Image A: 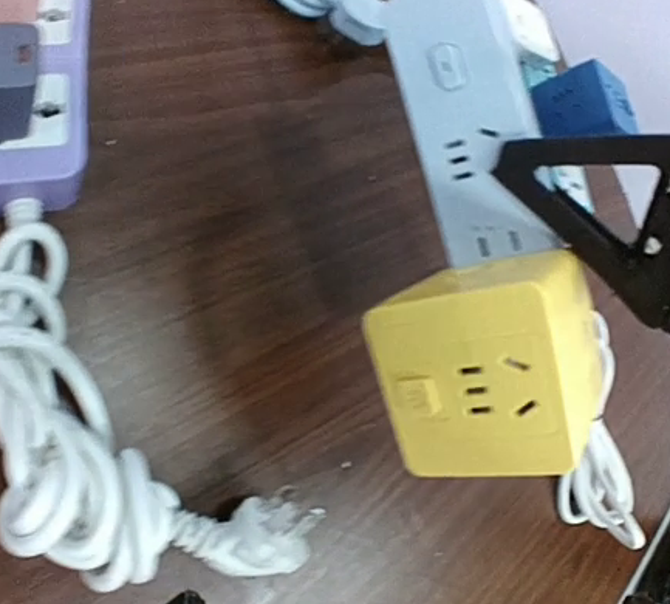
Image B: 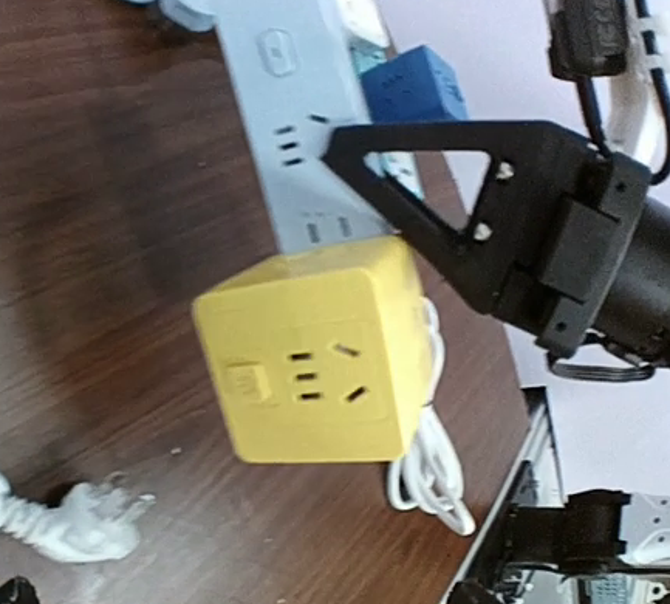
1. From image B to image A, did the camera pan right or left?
left
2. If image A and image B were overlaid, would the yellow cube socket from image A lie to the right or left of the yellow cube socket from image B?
right
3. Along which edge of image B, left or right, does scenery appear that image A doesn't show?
right
